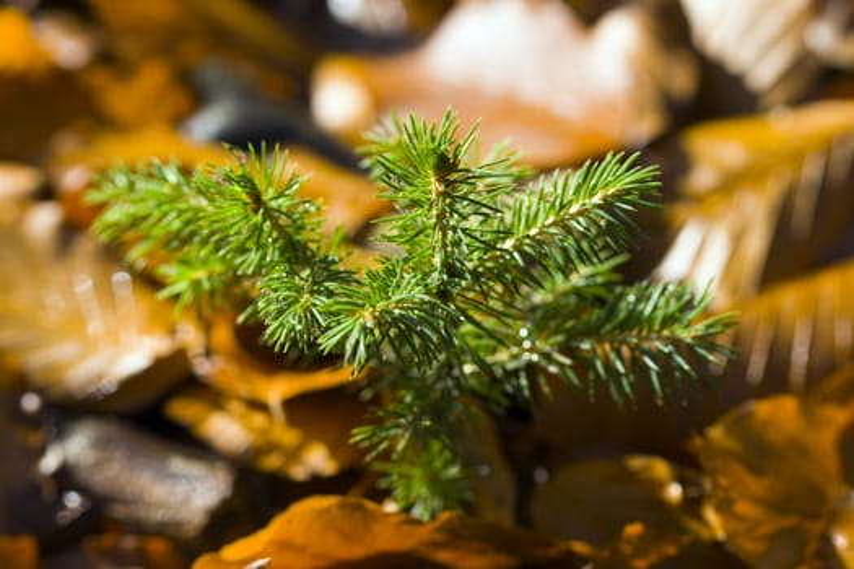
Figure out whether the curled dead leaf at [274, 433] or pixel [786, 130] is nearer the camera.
curled dead leaf at [274, 433]
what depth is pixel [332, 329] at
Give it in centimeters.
26.6
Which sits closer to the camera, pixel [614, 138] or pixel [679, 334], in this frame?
pixel [679, 334]
